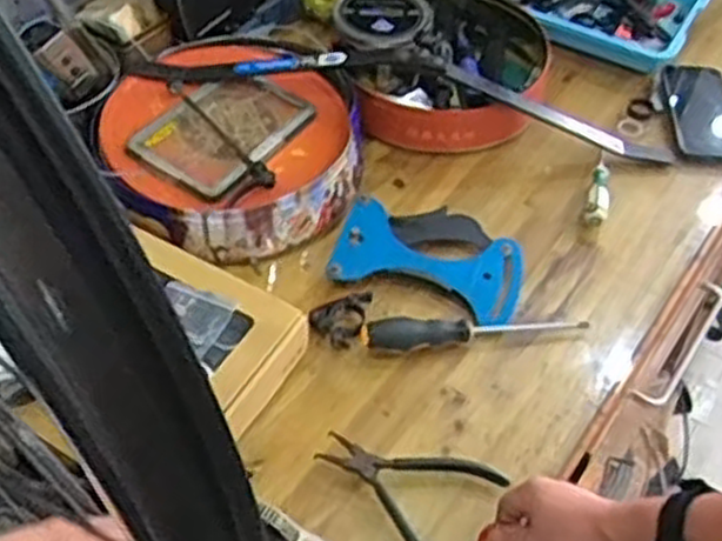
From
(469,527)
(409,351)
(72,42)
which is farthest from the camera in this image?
(72,42)

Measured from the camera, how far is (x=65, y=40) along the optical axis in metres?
0.970

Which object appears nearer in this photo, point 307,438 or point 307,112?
point 307,438

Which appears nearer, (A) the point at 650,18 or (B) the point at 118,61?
(B) the point at 118,61

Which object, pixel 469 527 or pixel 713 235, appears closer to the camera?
pixel 469 527

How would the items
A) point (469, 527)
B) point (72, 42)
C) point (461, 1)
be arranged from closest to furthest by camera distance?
point (469, 527)
point (72, 42)
point (461, 1)

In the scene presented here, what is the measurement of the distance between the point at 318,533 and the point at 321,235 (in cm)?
32.0

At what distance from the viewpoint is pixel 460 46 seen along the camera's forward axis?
1.182m

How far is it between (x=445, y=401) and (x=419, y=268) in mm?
148

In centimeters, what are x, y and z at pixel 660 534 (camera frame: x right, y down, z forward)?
(19.8, 17.3, 62.3)

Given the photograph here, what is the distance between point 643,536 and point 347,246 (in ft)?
1.388

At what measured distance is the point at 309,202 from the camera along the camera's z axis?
0.942 meters

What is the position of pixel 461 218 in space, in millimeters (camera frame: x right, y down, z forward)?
(111, -59, 993)

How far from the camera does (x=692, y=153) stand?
1109 mm

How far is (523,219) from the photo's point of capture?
1.015m

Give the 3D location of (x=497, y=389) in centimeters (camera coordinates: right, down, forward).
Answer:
(13.0, 11.1, 87.6)

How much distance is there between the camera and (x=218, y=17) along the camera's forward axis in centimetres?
112.2

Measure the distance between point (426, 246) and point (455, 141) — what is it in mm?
184

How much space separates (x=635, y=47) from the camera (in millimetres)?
1189

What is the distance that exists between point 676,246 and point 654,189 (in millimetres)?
86

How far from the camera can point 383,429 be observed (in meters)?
0.848

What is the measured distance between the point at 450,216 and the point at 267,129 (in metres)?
0.226

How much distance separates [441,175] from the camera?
41.49 inches
